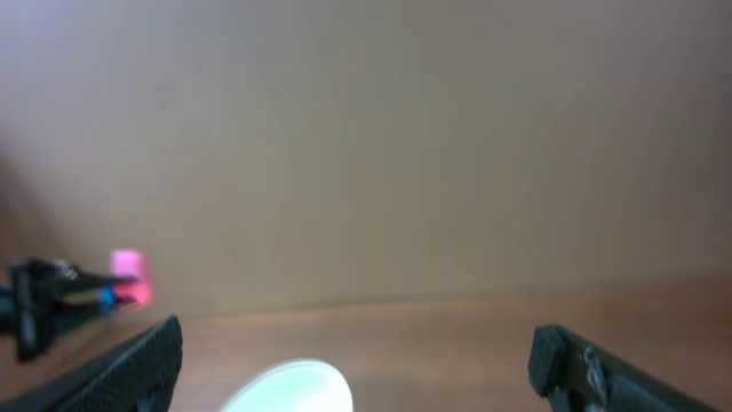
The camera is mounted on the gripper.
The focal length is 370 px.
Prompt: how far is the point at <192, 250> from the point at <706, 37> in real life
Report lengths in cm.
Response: 89.0 centimetres.

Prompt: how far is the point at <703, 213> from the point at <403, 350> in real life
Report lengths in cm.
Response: 46.0 centimetres.

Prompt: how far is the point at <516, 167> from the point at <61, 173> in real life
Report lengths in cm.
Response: 92.1 centimetres.

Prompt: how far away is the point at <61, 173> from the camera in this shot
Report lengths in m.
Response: 0.802 metres.

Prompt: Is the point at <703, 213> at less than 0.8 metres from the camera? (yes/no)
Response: Yes.

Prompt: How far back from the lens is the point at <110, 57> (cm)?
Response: 64.3 centimetres.

